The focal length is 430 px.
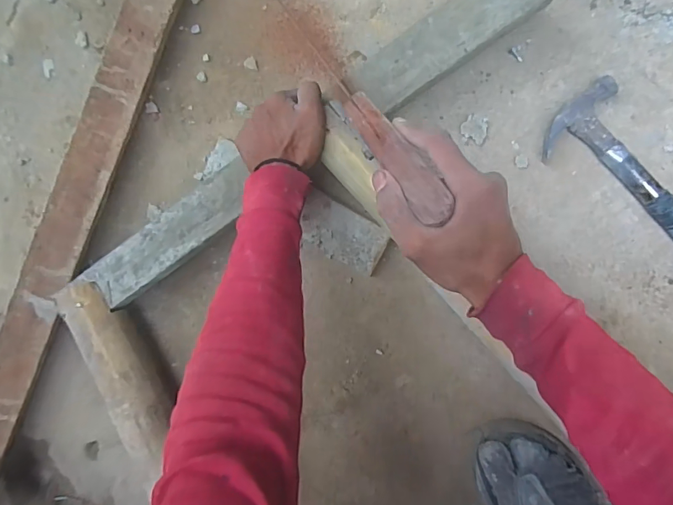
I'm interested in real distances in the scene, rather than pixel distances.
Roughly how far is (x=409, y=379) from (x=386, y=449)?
0.306 feet

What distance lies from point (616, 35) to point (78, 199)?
0.686 m

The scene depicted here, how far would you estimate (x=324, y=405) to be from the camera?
1.862 feet

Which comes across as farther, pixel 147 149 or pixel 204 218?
pixel 147 149

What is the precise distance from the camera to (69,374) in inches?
26.22

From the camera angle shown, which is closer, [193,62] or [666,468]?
[666,468]

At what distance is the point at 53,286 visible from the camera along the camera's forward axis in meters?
0.605

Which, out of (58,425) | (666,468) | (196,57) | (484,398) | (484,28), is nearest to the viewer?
(666,468)

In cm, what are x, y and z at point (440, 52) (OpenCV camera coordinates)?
(10.8, -20.8, 42.6)

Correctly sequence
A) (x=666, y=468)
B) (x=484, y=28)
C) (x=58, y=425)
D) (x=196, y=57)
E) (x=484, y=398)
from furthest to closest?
(x=58, y=425) > (x=196, y=57) > (x=484, y=398) > (x=484, y=28) > (x=666, y=468)

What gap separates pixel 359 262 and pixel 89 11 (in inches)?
20.37

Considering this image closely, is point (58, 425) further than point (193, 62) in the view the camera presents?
Yes

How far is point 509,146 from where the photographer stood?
48.9cm

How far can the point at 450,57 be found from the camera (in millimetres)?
425

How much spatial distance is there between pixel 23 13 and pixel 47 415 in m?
0.576

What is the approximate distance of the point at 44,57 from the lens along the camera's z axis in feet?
2.048

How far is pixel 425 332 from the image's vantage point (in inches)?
21.12

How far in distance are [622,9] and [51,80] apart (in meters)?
0.754

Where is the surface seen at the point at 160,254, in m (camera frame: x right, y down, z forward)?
(-0.211, 0.001, 0.545)

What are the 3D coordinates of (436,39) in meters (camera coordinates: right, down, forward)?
(0.104, -0.221, 0.424)

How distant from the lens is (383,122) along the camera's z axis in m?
0.332

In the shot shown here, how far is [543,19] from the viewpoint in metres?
0.470

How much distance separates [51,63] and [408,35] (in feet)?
1.689
